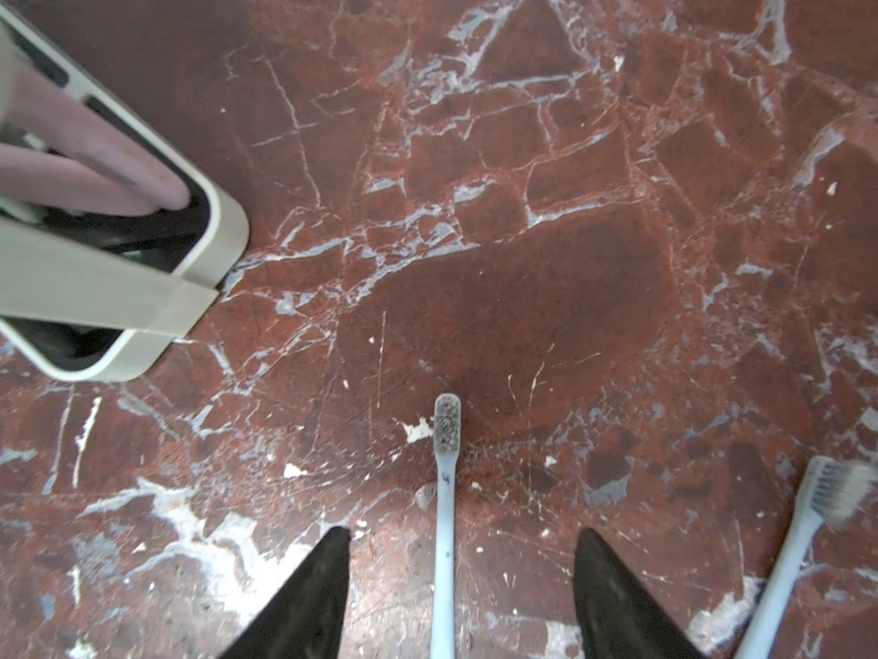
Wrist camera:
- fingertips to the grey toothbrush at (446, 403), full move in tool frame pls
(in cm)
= left: 0.5 / up: 0.1 / forward: 5.4
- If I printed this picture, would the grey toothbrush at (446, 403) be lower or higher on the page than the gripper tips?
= higher
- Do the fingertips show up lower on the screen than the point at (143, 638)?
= no
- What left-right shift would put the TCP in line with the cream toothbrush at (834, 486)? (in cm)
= right: 13.6
